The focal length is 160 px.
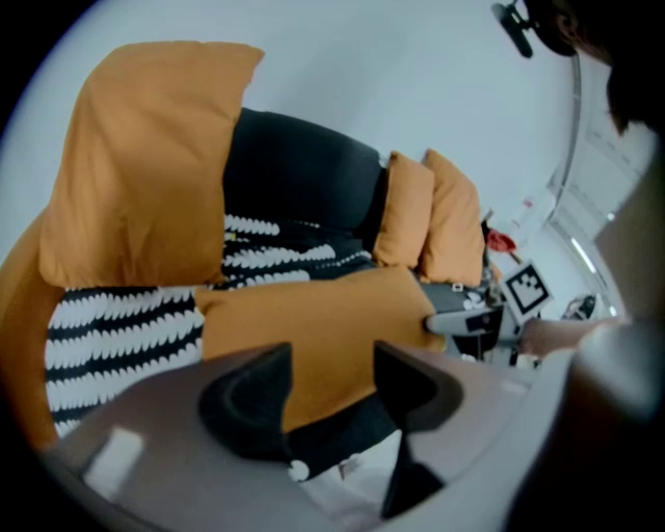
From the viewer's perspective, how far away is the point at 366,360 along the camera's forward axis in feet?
0.508

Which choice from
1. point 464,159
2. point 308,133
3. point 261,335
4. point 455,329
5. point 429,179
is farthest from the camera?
point 464,159

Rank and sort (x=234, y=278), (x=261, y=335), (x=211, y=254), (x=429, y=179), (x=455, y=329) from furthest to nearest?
(x=429, y=179) → (x=234, y=278) → (x=211, y=254) → (x=455, y=329) → (x=261, y=335)

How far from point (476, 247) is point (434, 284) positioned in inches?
10.50

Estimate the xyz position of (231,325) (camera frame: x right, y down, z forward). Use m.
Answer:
(-0.102, 0.058, 0.133)

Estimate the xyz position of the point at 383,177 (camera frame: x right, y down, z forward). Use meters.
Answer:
(0.155, -0.283, 0.437)

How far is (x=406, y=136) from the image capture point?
0.421 meters

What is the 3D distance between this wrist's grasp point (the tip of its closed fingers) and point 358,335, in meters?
0.067

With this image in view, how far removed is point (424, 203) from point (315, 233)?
346 millimetres

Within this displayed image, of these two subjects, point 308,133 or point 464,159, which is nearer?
point 308,133

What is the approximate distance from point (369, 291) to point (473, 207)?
68.0 centimetres

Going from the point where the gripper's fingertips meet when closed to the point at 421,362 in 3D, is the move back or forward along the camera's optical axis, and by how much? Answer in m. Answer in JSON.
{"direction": "back", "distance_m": 0.050}

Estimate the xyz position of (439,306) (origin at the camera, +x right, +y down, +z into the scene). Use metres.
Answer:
(0.337, 0.125, 0.443)

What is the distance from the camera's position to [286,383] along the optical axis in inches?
3.07

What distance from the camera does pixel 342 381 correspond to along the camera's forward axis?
0.136m

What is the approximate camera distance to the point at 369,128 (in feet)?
1.246

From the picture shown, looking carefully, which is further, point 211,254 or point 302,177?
point 302,177

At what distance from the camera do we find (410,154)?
47.7 cm

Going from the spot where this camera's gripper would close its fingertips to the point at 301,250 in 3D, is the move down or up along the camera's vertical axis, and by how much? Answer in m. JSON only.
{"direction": "up", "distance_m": 0.093}

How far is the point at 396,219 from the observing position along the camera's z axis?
42.0 cm

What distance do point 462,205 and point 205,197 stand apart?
2.459 feet

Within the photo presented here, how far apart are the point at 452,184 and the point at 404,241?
12.73 inches

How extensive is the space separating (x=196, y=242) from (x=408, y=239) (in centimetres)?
49.3

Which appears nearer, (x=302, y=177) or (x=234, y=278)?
(x=234, y=278)

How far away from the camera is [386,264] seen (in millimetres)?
455

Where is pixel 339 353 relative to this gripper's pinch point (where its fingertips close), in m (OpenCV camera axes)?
(-0.003, 0.036, 0.040)

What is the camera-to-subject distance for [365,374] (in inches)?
5.78
